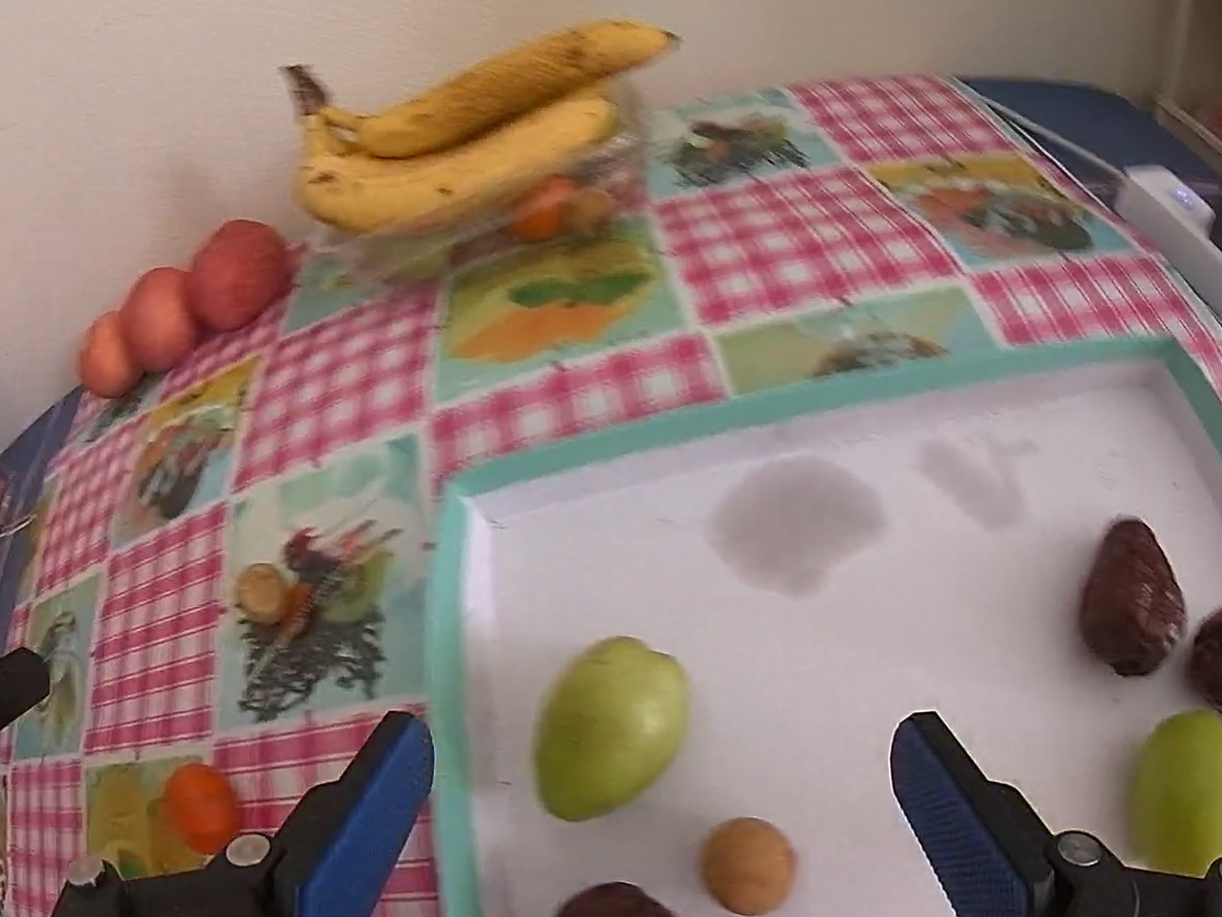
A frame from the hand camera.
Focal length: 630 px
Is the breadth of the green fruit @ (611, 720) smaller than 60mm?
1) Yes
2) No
1) Yes
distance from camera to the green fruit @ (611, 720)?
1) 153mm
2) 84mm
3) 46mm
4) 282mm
1) 153mm
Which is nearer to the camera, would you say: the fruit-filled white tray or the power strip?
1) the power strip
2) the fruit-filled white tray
2) the fruit-filled white tray
